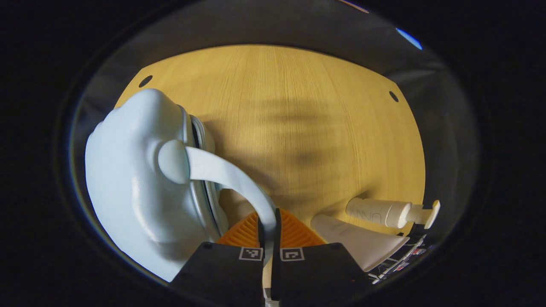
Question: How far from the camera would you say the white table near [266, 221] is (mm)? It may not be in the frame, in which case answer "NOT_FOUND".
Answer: NOT_FOUND

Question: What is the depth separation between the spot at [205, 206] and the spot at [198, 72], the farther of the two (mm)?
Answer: 120

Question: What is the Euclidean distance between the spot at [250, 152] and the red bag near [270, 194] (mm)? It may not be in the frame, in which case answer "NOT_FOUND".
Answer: NOT_FOUND

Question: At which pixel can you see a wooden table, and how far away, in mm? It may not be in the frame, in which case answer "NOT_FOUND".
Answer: [298, 106], 243 millimeters

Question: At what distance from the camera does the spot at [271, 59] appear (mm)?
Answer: 264

